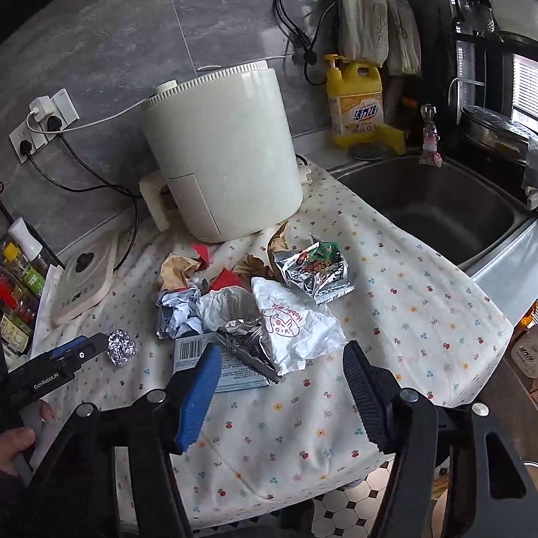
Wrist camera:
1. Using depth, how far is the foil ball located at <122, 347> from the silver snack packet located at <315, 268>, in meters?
I get 0.264 m.
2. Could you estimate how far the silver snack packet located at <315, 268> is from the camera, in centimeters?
The silver snack packet located at <315, 268> sits about 28.5 cm away.
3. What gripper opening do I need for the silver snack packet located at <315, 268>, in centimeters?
It measures about 7.3 cm.
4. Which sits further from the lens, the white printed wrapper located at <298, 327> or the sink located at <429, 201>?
Probably the sink.
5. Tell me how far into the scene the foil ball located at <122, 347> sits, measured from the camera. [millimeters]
About 283 mm.
